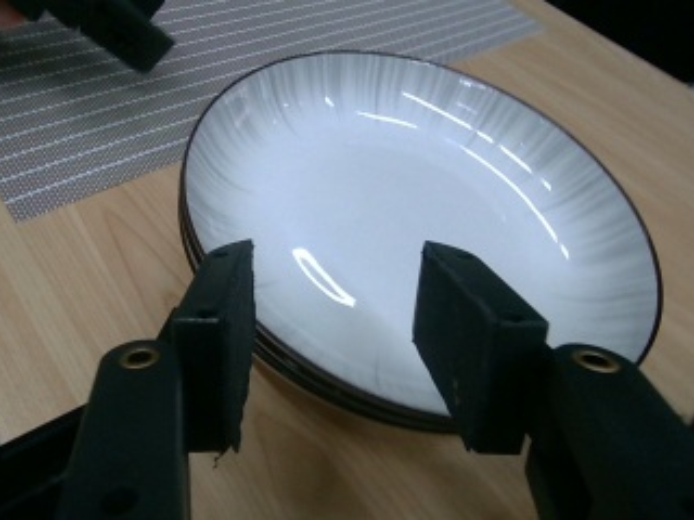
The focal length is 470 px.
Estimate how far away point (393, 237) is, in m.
0.214
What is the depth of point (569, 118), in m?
0.332
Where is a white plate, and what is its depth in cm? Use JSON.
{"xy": [363, 154], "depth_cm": 23.8}
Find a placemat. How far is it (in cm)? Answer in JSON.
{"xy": [74, 124], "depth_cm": 23.2}
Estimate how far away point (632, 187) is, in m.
0.295
